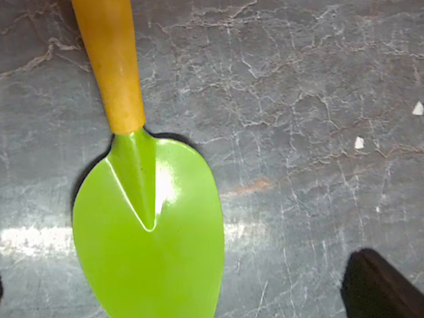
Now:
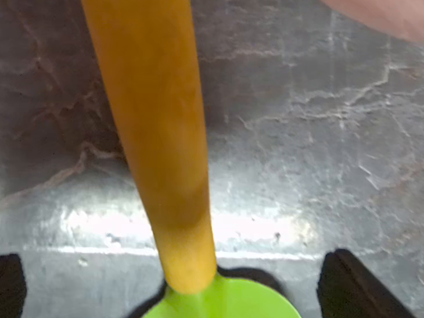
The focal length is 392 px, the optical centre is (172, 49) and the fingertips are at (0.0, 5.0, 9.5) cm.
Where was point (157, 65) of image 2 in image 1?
out of view
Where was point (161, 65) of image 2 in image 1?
out of view
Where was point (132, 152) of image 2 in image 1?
[83, 22]
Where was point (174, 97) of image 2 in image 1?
out of view
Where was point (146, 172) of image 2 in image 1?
[93, 36]
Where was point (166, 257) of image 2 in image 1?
[109, 107]
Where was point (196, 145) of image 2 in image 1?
[125, 18]
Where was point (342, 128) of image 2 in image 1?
[229, 34]
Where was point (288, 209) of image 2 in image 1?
[195, 90]
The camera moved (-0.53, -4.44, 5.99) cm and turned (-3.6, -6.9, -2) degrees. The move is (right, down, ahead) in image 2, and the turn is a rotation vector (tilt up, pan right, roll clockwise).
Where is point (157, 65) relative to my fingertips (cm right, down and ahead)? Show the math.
In image 1: out of view, so can't triangulate
Estimated depth ~ 8.7 cm
Right of the camera = (x - centre x) * depth / focal length = (157 - 172) * 8.7 / 392 = -0.3 cm
Down from the camera = (y - centre y) * depth / focal length = (65 - 49) * 8.7 / 392 = 0.4 cm
Offset = (right, down, depth) - fingertips = (-0.3, 0.4, 8.7) - (0.0, 5.0, 9.5) = (-0.3, -4.6, -0.8) cm
Between the fingers? no
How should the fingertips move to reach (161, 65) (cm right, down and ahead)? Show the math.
In image 1: out of view, so can't triangulate
Estimated depth ~ 8.7 cm
Right of the camera = (x - centre x) * depth / focal length = (161 - 172) * 8.7 / 392 = -0.2 cm
Down from the camera = (y - centre y) * depth / focal length = (65 - 49) * 8.7 / 392 = 0.4 cm
Offset = (right, down, depth) - fingertips = (-0.2, 0.4, 8.7) - (0.0, 5.0, 9.5) = (-0.2, -4.6, -0.8) cm
Between the fingers? no
